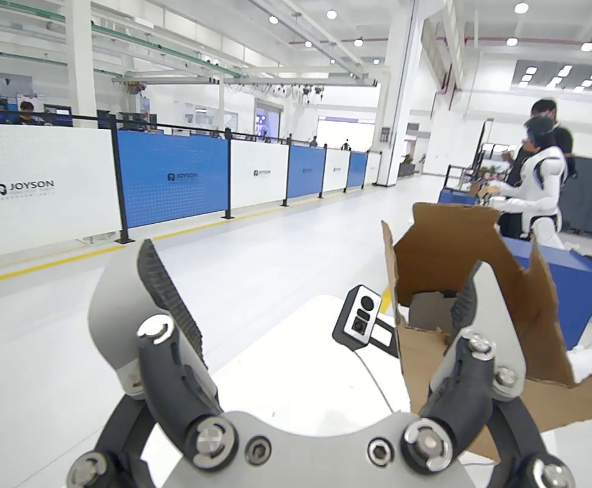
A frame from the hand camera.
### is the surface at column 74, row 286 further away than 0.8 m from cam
yes

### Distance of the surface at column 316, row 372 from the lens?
0.57 m

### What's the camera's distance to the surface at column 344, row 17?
5.86 m

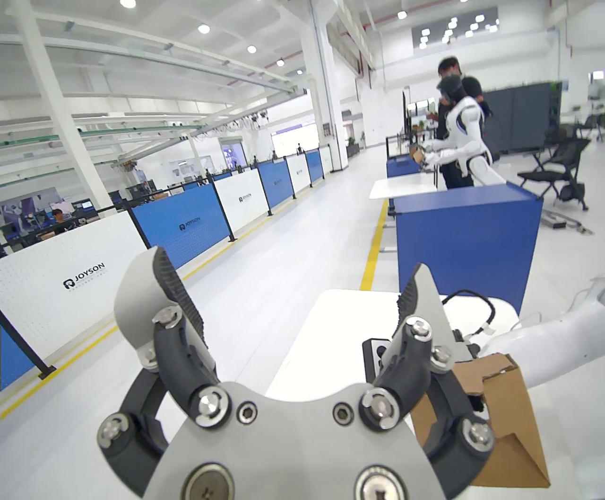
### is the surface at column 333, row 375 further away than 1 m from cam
no

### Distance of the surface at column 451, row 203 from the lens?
1.08 m

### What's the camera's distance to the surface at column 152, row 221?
2.80 m

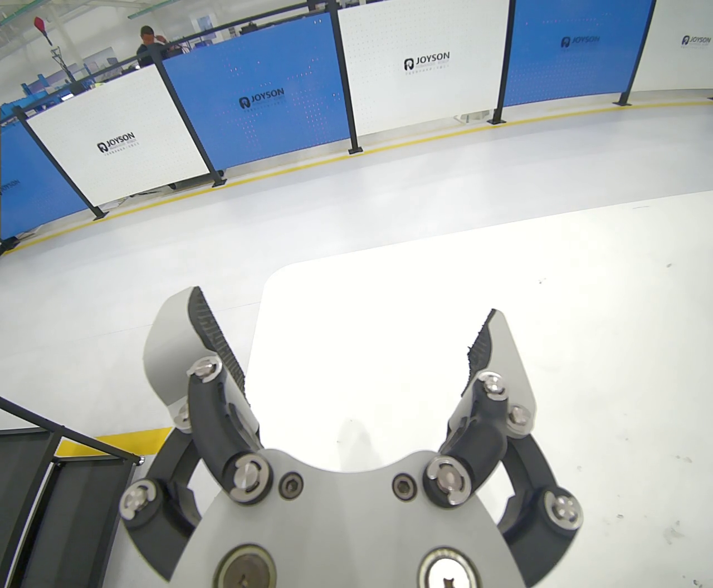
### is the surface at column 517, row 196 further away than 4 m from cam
no

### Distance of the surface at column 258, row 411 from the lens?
0.29 m

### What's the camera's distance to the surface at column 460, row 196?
1.74 m

